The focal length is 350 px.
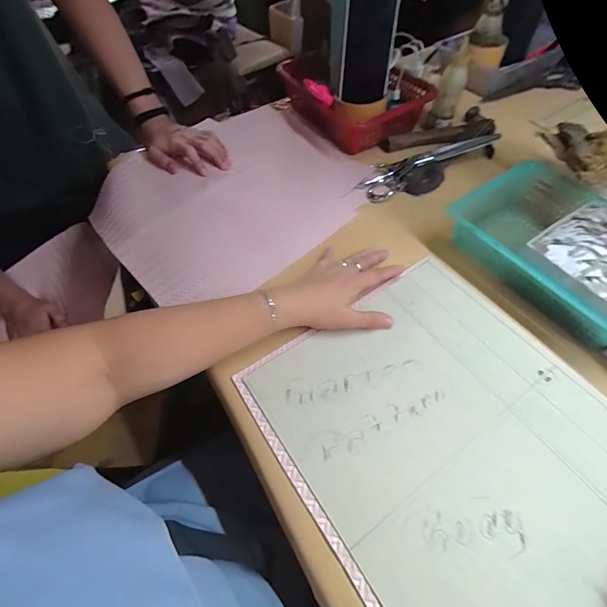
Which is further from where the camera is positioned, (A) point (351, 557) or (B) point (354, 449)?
(B) point (354, 449)

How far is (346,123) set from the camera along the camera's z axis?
1.859 ft

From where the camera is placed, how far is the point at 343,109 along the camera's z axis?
57.0 centimetres

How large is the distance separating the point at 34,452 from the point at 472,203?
1.708 ft

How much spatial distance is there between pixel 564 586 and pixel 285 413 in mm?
263

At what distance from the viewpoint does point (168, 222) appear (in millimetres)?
515

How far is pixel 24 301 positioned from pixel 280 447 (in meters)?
0.597

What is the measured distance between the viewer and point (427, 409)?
365 millimetres

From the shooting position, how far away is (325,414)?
1.191 feet

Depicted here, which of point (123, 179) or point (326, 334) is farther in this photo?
point (123, 179)

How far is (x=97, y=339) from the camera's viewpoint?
0.308 m

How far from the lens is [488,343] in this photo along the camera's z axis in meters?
0.404

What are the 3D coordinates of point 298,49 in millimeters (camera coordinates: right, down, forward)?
(-10, -484, 652)

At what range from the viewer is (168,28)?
3.031 ft

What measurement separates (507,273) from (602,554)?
27.8 centimetres

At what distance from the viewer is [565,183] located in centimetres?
47.8

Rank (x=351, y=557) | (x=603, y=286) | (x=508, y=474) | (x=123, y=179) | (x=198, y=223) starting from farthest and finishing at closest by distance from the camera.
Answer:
1. (x=123, y=179)
2. (x=198, y=223)
3. (x=603, y=286)
4. (x=508, y=474)
5. (x=351, y=557)

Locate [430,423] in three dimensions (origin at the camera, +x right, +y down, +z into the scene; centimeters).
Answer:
(12.9, 12.2, 35.8)

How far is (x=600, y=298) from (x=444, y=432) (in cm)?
21.4

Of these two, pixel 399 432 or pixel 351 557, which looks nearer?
pixel 351 557

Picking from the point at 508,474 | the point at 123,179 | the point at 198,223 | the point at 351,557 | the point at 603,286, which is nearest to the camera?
the point at 351,557

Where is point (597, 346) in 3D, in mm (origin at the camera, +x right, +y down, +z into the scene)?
(320, 46, 383)

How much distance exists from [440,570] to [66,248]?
79.2 cm
